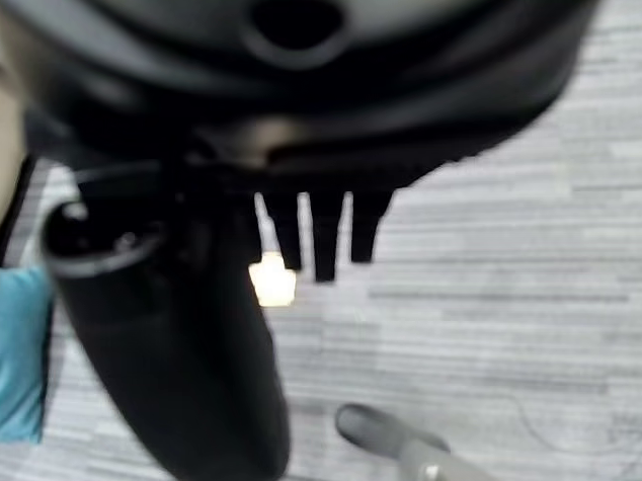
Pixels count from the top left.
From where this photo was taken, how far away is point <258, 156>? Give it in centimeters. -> 6.4
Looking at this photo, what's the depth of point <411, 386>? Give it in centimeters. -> 56.8
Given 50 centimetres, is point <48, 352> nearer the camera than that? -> No.
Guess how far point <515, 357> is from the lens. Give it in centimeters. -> 54.8
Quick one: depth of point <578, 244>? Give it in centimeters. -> 58.1
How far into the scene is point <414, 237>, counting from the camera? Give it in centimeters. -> 65.6
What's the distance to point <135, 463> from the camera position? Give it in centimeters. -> 62.5
